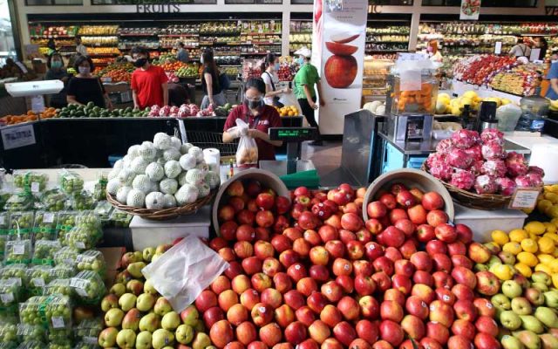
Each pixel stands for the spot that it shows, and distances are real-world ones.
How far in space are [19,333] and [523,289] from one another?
2210mm

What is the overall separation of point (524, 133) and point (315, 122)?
3619mm

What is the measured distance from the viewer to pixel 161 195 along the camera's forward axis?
199 cm

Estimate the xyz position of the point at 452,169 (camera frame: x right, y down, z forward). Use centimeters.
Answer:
(98, -3, 230)

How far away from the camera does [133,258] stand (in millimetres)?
2066

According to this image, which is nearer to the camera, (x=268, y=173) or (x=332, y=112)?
(x=268, y=173)

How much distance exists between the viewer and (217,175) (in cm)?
228

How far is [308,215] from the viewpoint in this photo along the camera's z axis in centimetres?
215

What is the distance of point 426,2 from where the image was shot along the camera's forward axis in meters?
12.8

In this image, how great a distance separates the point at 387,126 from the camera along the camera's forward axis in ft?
14.5

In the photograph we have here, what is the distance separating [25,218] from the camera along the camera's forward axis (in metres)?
2.23

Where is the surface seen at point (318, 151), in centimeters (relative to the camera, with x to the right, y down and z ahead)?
(70, -41, 725)

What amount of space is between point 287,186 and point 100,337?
1363 mm

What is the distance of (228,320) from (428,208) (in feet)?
3.86

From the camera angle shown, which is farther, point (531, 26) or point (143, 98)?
point (531, 26)

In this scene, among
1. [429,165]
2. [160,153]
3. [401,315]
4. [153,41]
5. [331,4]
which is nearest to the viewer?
[401,315]

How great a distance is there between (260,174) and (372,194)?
2.07 ft

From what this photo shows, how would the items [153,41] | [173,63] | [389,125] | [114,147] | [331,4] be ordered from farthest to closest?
[153,41] → [173,63] → [331,4] → [114,147] → [389,125]

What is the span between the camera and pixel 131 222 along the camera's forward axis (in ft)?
7.06

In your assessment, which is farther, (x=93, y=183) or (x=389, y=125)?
(x=389, y=125)

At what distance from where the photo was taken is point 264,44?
41.4 feet

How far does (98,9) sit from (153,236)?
40.8ft

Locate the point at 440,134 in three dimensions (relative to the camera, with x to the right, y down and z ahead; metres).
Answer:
(1.57, -0.38, 3.98)
